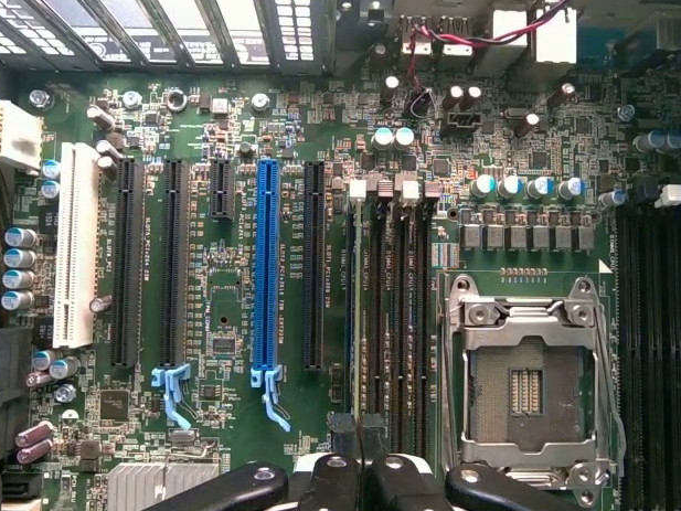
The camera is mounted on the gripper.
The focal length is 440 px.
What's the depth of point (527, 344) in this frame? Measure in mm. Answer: Around 195 mm.
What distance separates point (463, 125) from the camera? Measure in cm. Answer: Around 19.4 cm.
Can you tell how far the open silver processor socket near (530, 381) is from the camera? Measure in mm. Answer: Around 195 mm.
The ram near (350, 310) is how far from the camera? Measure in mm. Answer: Around 194 mm.
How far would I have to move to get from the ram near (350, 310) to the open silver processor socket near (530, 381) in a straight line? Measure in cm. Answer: Around 8.7 cm.
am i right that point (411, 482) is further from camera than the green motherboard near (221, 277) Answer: No.
